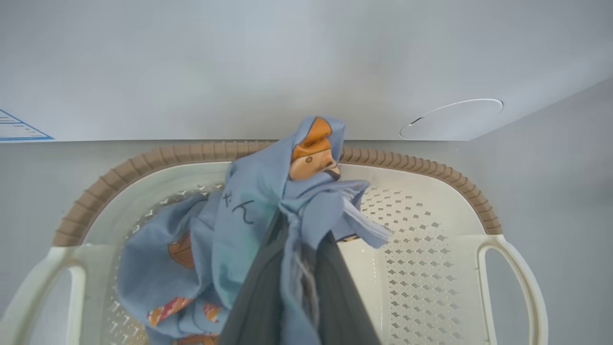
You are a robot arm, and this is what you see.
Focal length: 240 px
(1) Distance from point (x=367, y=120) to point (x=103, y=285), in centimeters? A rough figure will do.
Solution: Roughly 27 cm in a straight line.
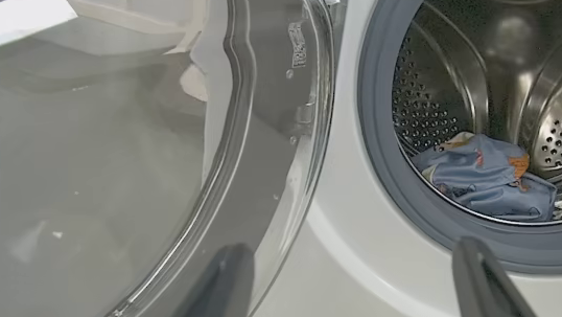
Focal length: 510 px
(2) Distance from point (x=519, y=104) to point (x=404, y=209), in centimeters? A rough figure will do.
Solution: Roughly 36 cm in a straight line.
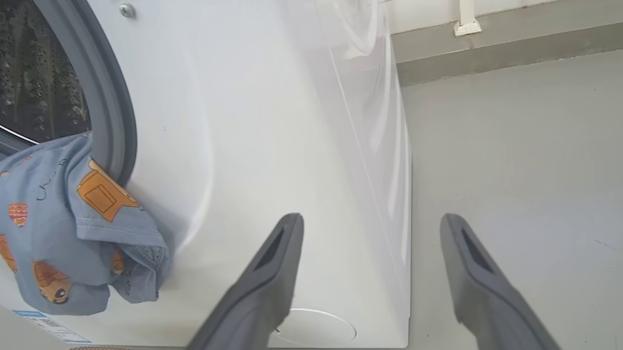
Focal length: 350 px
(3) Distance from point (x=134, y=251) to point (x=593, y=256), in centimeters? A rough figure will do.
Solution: Roughly 55 cm in a straight line.
